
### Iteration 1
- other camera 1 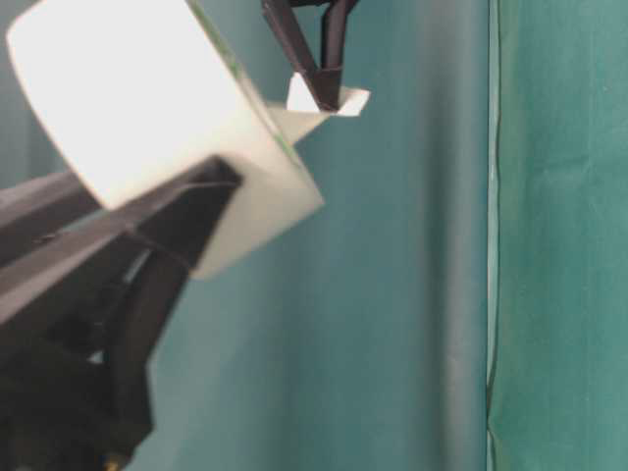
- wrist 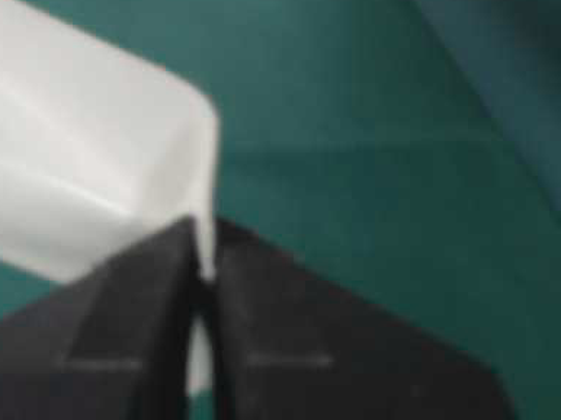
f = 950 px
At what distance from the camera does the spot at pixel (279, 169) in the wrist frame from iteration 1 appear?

About 32.5 cm

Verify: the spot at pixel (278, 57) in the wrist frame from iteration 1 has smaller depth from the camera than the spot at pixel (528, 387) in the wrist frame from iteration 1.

No


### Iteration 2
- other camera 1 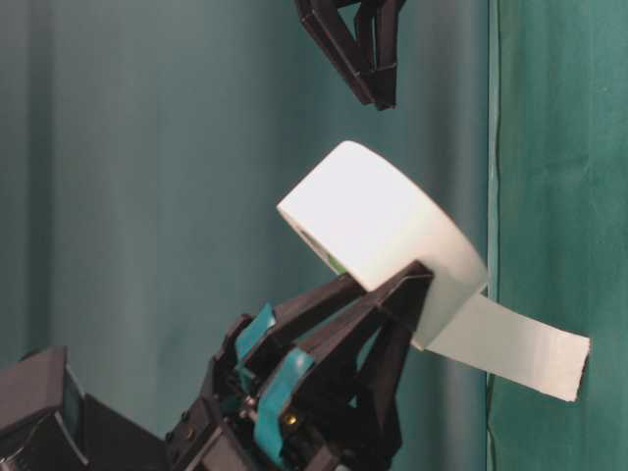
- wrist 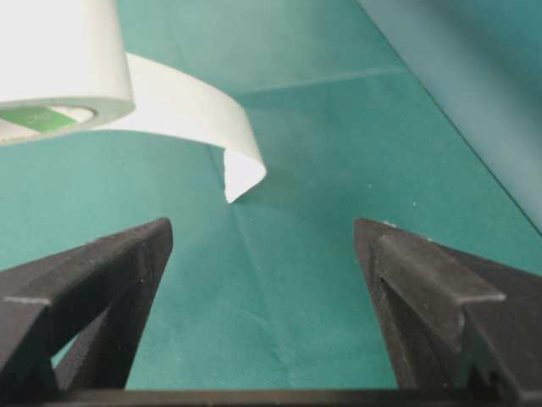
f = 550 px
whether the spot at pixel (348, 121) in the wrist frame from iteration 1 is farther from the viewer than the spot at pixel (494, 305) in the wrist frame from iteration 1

Yes

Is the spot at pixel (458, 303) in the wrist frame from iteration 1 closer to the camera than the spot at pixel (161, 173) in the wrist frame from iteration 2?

Yes

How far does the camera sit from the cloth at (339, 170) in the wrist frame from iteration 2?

About 42.2 cm

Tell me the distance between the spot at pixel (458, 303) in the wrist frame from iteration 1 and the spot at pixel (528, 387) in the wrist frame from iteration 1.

About 3.3 cm

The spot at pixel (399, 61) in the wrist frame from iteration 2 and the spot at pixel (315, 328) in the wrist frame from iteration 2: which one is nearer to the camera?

The spot at pixel (315, 328) in the wrist frame from iteration 2

